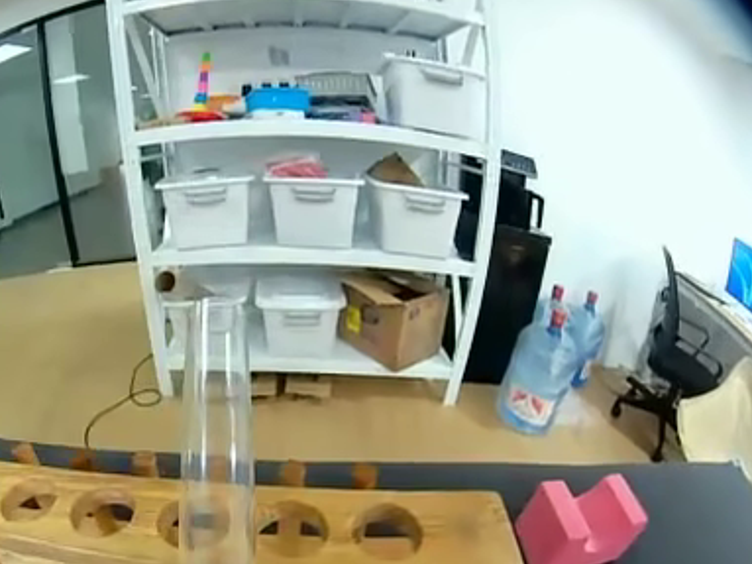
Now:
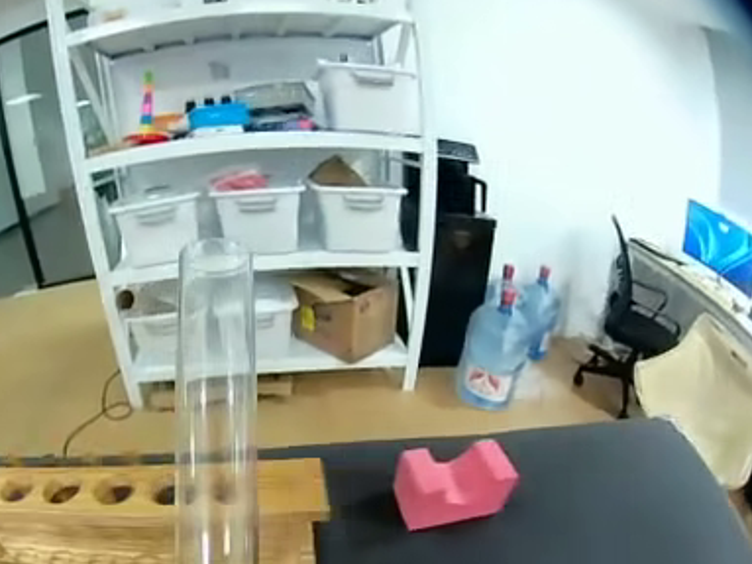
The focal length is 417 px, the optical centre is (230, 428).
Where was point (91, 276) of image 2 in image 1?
[130, 257]
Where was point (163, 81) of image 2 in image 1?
[220, 62]
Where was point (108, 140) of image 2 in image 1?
[160, 116]
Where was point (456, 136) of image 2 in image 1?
[516, 148]
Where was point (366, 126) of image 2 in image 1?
[430, 125]
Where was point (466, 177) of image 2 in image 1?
[524, 191]
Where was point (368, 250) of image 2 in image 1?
[423, 254]
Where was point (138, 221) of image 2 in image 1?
[186, 199]
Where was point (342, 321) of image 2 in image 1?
[390, 326]
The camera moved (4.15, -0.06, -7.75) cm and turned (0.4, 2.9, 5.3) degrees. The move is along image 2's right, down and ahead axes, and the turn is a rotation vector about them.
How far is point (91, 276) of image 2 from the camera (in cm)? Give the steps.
In image 1: (130, 257)
Lens distortion: too large to triangulate
Depth by eye ≈ 312.9 cm
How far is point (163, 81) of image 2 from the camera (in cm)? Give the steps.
In image 1: (220, 62)
Lens distortion: too large to triangulate
Depth by eye ≈ 121.8 cm
